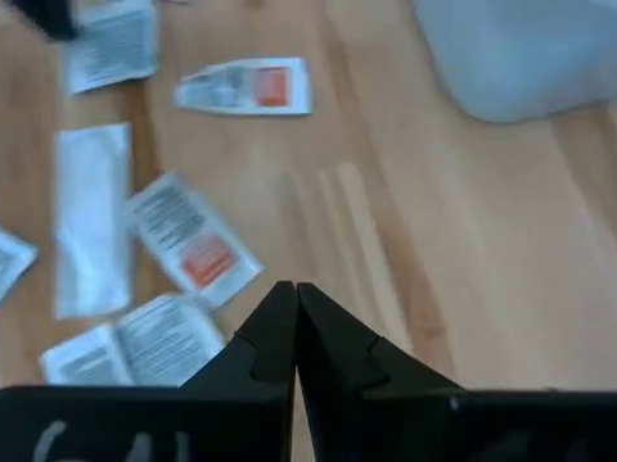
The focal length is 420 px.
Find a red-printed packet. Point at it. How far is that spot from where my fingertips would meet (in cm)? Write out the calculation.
Where the fingertips would meet: pixel (301, 307), depth ≈ 11.0 cm
Red-printed packet: pixel (210, 263), depth ≈ 18.2 cm
Forward = object depth − fingertip depth = 18.2 − 11.0 = 7.2 cm
Right of the fingertips ≈ -3.3 cm
Down from the fingertips ≈ -0.6 cm
Distance = √(forward² + right² + down²) = √(7.2² + (-3.3)² + (-0.6)²) = 7.9 cm
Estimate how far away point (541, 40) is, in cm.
14.5
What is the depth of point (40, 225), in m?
0.190
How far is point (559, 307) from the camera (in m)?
0.174
